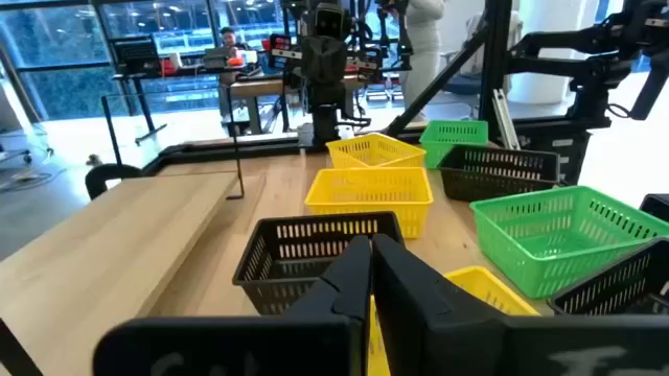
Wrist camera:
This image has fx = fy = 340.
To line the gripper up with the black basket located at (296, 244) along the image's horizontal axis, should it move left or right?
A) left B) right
A)
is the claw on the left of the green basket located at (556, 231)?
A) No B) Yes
B)
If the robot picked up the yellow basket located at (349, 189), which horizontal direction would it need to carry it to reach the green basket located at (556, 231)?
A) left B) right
B)
